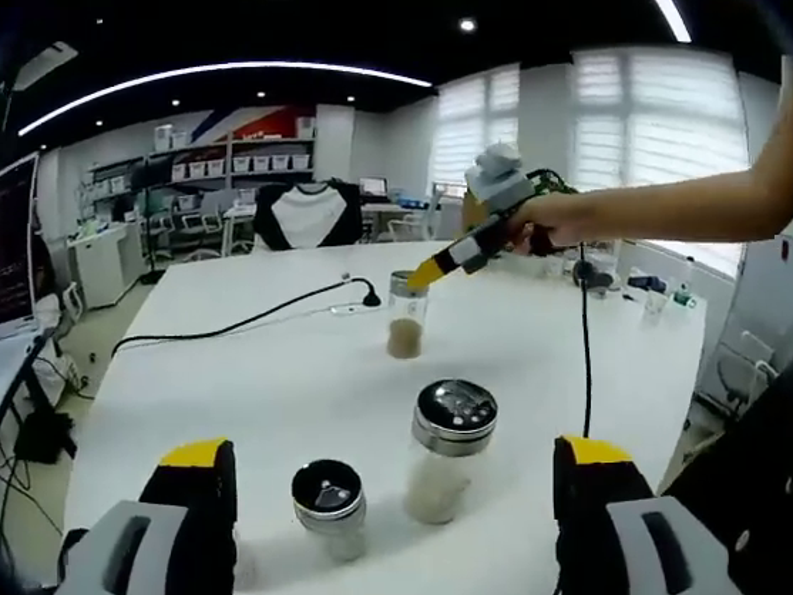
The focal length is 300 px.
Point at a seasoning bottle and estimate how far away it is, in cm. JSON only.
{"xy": [407, 303], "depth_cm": 41.5}
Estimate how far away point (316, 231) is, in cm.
116.7
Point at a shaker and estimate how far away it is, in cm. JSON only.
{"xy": [454, 417], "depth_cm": 16.9}
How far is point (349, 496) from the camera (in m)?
0.15
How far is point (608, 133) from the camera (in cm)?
170.2
